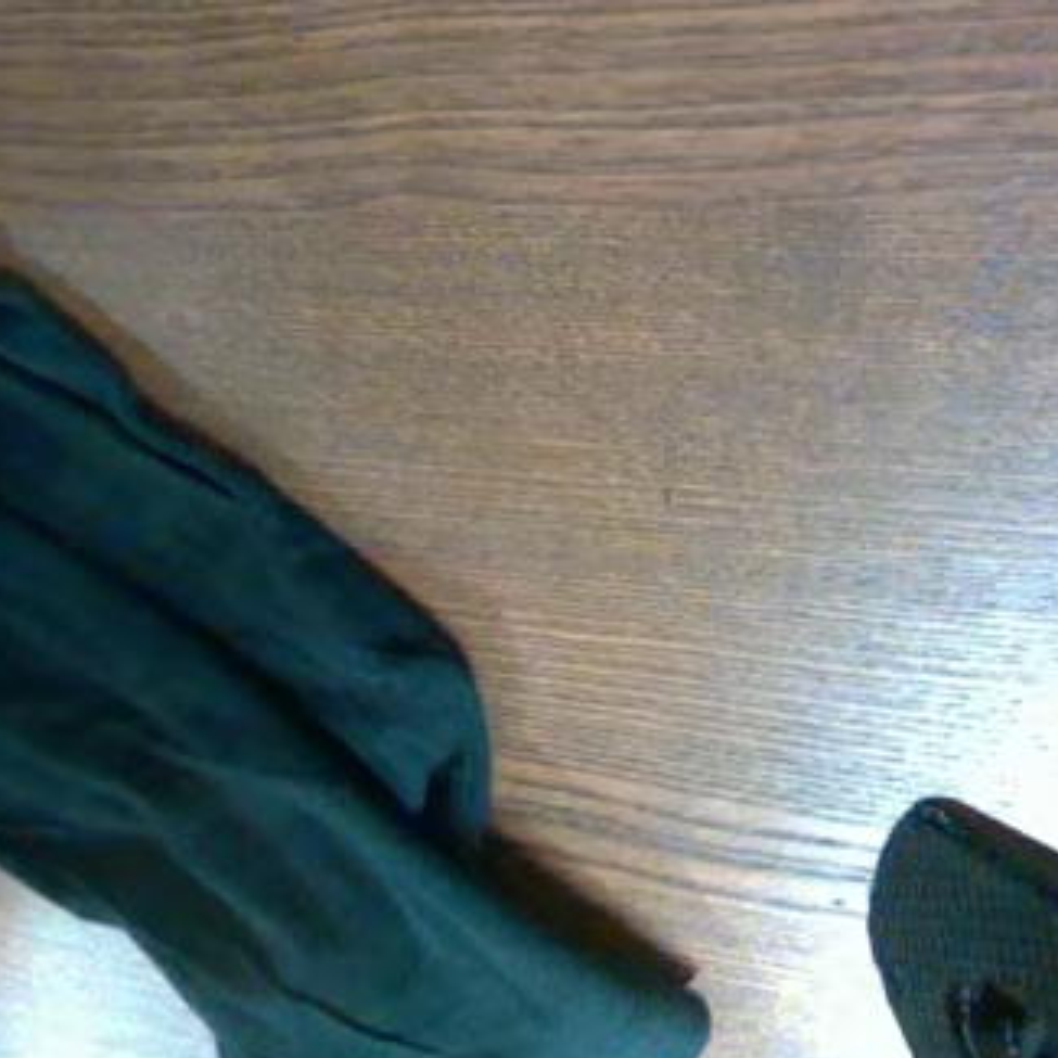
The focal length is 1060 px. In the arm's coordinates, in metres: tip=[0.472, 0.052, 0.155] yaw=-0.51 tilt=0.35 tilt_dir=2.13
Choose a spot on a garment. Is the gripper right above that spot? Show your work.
Garment: pixel (30, 613)
Spot straight below the gripper: (605, 557)
Offset right in the picture ≈ -0.154 m
Offset up in the picture ≈ -0.028 m
Picture right, in the arm's axes = (cos(yaw), sin(yaw)) = (cos(-0.51), sin(-0.51)) = (0.873, -0.488)
Picture up, in the arm's axes = (-sin(yaw), cos(yaw)) = (0.488, 0.873)
Move = offset right · picture right + offset up · picture up = -0.154 · (0.873, -0.488) + (-0.028) · (0.488, 0.873) = (-0.148, 0.051) m
New position = tip + move = (0.472, 0.052) + (-0.148, 0.051) = (0.324, 0.103) m
Distance to move = √((-0.148)² + 0.051²) = 0.157 m
Lined up (within 0.02 m)? 0.157 ≥ 0.02, so no
